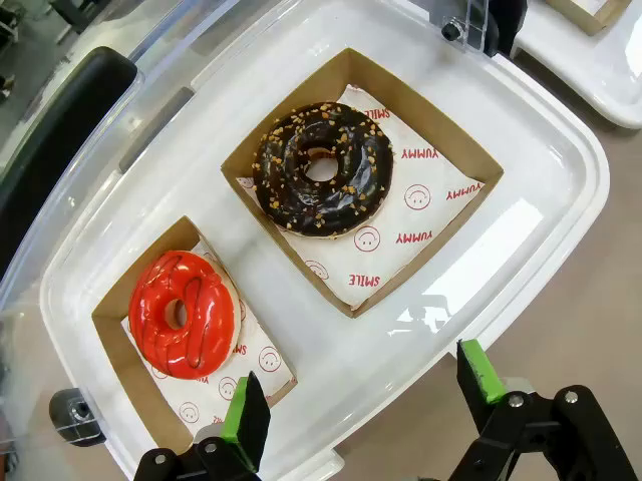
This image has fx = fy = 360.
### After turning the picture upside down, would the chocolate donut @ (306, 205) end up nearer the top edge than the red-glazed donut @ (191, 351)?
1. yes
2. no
2.

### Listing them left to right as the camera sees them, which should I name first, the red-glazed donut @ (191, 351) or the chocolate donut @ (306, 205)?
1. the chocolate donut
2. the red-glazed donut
2.

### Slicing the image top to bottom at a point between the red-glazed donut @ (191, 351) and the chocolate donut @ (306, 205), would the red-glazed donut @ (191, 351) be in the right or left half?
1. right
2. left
2.

